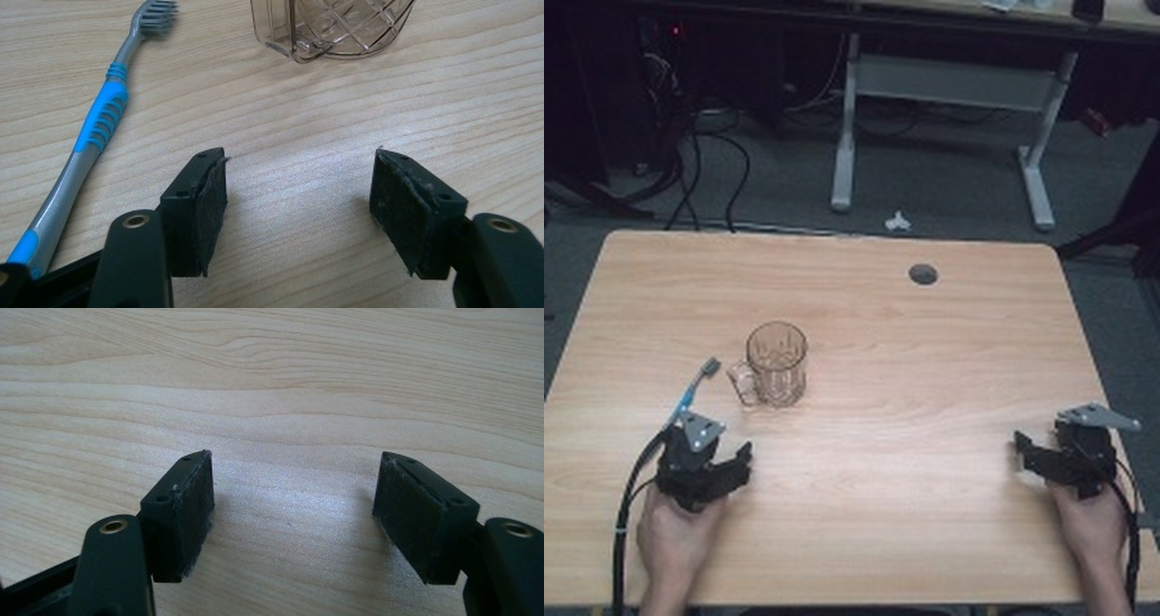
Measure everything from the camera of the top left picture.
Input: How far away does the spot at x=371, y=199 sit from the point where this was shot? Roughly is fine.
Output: 4 in
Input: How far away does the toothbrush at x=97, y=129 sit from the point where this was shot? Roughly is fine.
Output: 4 in
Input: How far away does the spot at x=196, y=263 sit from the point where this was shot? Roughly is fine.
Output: 3 in
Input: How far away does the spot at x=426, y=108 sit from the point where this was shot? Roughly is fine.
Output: 5 in
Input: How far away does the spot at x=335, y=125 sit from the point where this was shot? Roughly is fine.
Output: 5 in
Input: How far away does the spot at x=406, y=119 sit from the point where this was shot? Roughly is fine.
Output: 5 in
